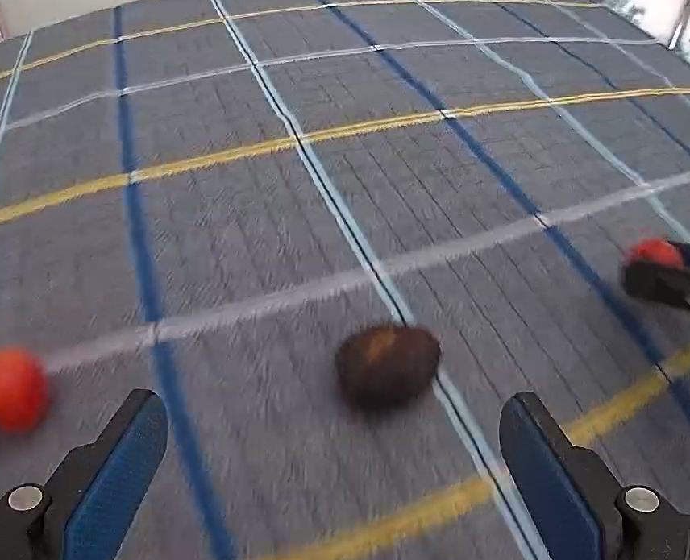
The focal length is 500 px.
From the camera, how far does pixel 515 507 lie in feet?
0.56

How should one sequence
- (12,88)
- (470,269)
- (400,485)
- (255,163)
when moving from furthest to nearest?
(12,88) → (255,163) → (470,269) → (400,485)

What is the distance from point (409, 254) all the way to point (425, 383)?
8.4cm

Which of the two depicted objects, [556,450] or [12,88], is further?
[12,88]

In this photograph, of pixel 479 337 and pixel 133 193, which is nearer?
pixel 479 337

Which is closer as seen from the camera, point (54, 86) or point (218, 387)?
point (218, 387)

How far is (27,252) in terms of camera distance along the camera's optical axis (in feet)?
0.75

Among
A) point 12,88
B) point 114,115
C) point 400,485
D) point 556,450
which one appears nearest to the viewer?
point 556,450

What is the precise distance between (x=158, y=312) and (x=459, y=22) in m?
0.41

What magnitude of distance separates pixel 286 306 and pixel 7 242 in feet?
0.54

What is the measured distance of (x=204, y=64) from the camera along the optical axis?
0.36 meters

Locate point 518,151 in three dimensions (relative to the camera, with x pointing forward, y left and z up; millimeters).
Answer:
(311, -117, 85)

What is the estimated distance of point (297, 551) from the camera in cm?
15.6

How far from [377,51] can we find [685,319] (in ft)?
1.02

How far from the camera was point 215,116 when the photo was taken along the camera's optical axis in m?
0.31

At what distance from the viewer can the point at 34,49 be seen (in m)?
0.38

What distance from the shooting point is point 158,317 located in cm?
21.2

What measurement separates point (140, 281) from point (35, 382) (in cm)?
7.4

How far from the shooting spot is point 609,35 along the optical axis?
49.5 centimetres

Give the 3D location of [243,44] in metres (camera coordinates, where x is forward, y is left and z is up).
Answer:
(0.381, 0.086, 0.199)

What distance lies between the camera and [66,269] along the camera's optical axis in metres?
0.22

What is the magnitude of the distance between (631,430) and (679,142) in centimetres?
29.7

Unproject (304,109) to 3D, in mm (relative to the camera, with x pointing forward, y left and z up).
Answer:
(320, 27, 115)
